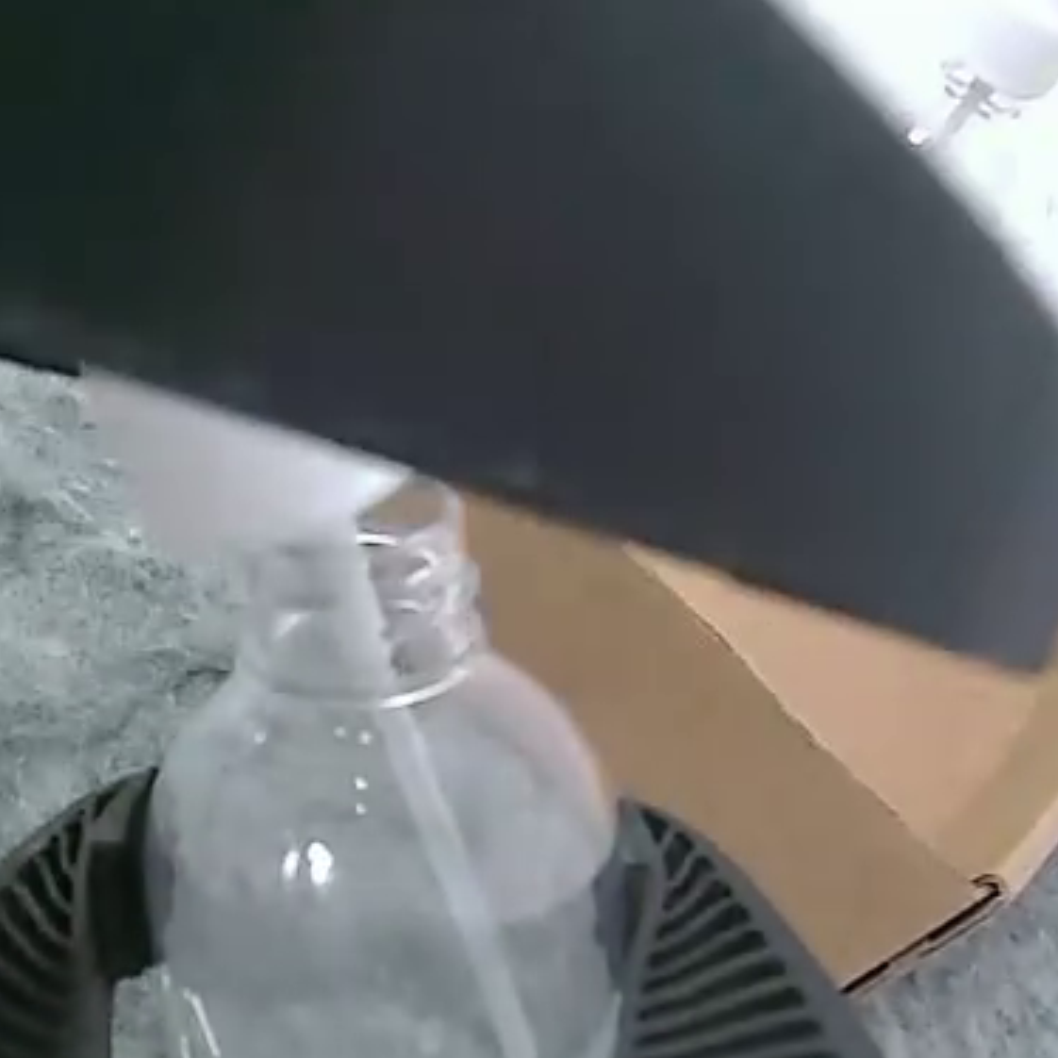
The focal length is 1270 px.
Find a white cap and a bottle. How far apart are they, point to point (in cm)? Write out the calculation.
White cap: at (1025, 46), depth: about 26.2 cm
Bottle: at (386, 875), depth: about 10.8 cm
Gap in the image plane: about 18.6 cm
Depth gap = 26.2 - 10.8 = 15.4 cm
Straight-line distance = sqrt(gap in the image plane^2 + depth gap^2) = sqrt(18.6^2 + 15.4^2) = 24.1 cm
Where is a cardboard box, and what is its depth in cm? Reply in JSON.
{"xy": [895, 739], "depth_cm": 29.5}
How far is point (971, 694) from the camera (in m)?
0.316
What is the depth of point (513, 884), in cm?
10.8
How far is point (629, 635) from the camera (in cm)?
22.8
